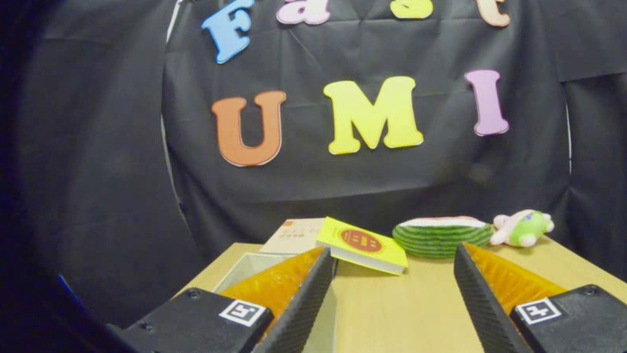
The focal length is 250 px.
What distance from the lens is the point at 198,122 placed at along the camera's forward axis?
1042 millimetres

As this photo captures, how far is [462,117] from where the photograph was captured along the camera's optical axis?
0.785m

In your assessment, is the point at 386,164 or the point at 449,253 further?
the point at 386,164

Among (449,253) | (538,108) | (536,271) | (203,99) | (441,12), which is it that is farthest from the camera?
(203,99)

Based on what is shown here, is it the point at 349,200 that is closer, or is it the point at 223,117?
the point at 349,200

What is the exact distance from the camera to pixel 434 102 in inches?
32.05

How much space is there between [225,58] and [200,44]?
8.60 inches

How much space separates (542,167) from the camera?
0.713m

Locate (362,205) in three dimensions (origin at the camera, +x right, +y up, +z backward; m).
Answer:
(0.176, -0.124, -0.921)

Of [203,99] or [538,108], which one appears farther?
[203,99]

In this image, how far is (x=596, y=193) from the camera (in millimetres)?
515

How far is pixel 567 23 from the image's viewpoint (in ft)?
1.379

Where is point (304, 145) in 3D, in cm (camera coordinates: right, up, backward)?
(-3.5, 13.0, -95.0)

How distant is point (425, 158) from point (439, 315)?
63.3 cm

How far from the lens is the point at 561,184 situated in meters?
0.693

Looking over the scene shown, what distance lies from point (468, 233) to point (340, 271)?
0.381 metres

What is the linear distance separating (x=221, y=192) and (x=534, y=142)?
1344mm

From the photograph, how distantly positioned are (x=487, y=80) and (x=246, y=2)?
1.213m

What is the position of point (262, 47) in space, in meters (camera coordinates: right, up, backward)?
(-0.263, 0.612, -0.944)

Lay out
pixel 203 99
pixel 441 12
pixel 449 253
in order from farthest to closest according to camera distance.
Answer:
pixel 203 99 > pixel 441 12 > pixel 449 253

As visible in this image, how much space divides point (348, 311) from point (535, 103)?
3.558 feet

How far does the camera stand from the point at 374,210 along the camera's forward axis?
0.913 m

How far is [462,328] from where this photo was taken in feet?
1.138
